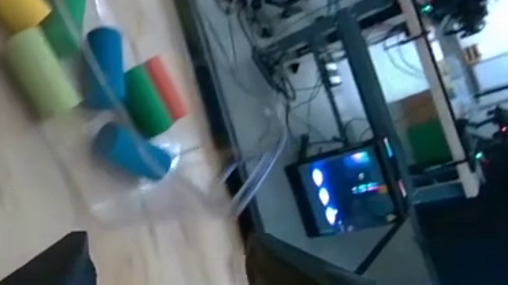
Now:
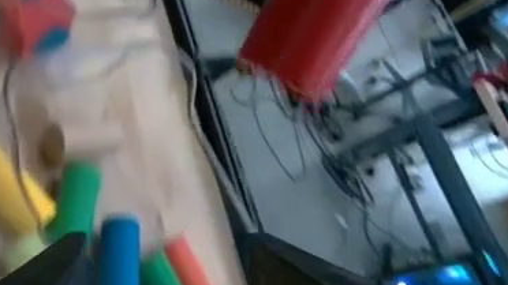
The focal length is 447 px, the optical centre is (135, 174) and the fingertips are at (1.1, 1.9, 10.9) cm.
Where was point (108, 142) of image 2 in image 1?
out of view
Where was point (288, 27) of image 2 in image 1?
out of view
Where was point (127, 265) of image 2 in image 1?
[113, 68]
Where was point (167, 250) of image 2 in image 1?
[146, 66]
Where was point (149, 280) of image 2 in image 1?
[132, 89]
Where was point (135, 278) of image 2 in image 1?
[121, 81]
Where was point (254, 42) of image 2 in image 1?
out of view
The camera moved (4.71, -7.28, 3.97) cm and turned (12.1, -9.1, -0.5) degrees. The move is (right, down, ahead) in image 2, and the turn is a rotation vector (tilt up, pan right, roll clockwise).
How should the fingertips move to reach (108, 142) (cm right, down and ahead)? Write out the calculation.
Match in image 1: out of view, so can't triangulate
Depth by eye ≈ 35.9 cm
Right of the camera = (x - centre x) · depth / focal length = (108 - 135) · 35.9 / 447 = -2.2 cm
Down from the camera = (y - centre y) · depth / focal length = (142 - 174) · 35.9 / 447 = -2.6 cm
Offset = (right, down, depth) - fingertips = (-2.2, -2.6, 35.9) - (1.1, 1.9, 10.9) = (-3.3, -4.5, 25.0) cm
Is that point where the fingertips would close? no
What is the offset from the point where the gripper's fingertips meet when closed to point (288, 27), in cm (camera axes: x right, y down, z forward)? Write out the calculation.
Match in image 1: out of view, so can't triangulate
Depth by eye ≈ 11.1 cm
Right of the camera = (x - centre x) · depth / focal length = (288 - 135) · 11.1 / 447 = 3.8 cm
Down from the camera = (y - centre y) · depth / focal length = (27 - 174) · 11.1 / 447 = -3.7 cm
Offset = (right, down, depth) - fingertips = (3.8, -3.7, 11.1) - (1.1, 1.9, 10.9) = (2.7, -5.6, 0.2) cm
Is that point where the fingertips would close? no
